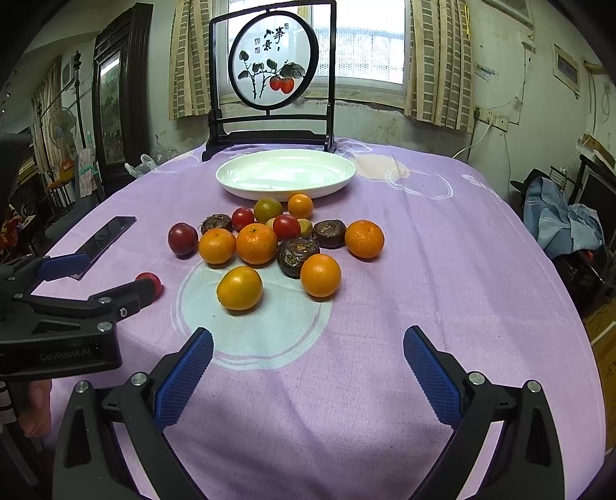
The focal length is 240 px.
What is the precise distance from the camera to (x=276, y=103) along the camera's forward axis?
0.504 metres

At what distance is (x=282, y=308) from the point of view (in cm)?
20.7

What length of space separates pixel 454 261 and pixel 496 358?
5.28 inches

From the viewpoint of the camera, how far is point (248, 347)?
6.88 inches

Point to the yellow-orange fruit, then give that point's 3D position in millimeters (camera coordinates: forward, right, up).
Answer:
(239,287), at (187, -57, -21)

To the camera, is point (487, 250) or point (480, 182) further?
point (480, 182)

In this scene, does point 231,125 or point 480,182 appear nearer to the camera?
point 480,182

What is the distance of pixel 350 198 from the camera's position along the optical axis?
1.235ft

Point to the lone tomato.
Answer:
[156,283]

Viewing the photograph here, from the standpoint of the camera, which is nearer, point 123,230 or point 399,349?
point 399,349

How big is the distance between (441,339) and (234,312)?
185 millimetres

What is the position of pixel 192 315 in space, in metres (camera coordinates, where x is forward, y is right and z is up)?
(0.195, -0.107, -0.049)

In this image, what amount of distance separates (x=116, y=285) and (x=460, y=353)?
373mm

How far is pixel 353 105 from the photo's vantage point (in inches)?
38.38

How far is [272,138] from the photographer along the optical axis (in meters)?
0.582

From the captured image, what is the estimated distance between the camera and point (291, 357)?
17.1cm

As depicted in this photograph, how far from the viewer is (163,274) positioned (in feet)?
0.770

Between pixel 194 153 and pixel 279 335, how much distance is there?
0.657 m

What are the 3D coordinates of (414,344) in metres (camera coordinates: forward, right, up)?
(0.098, 0.049, -0.038)
